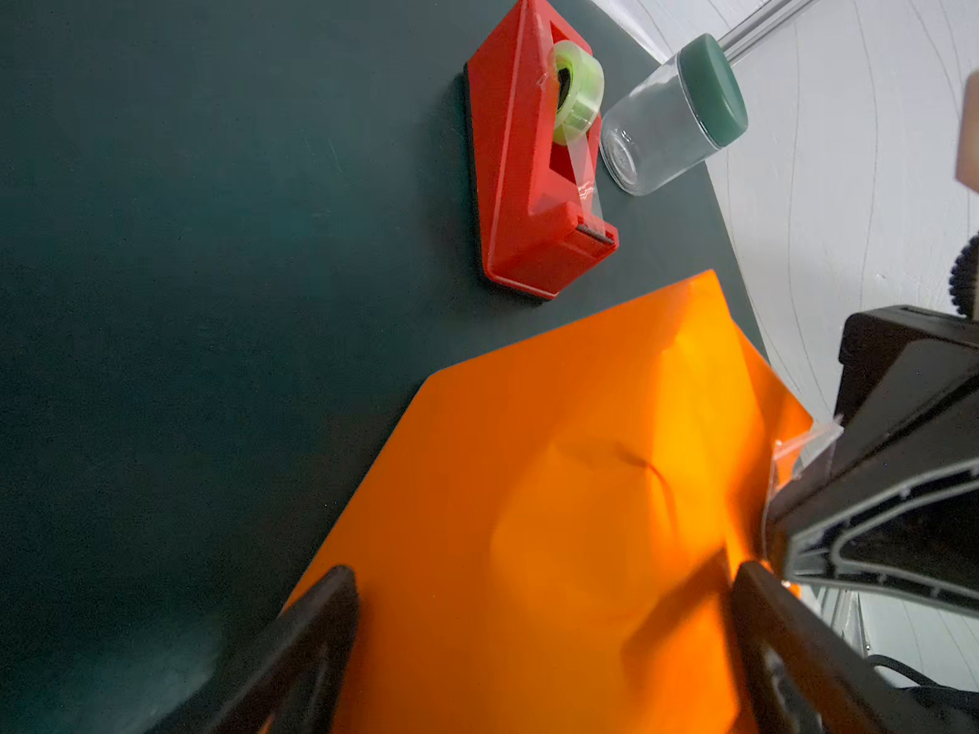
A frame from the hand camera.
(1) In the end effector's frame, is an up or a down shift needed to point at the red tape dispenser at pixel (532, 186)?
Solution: up
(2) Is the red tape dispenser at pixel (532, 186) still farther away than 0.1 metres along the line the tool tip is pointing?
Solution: yes
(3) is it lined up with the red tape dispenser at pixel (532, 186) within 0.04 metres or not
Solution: no
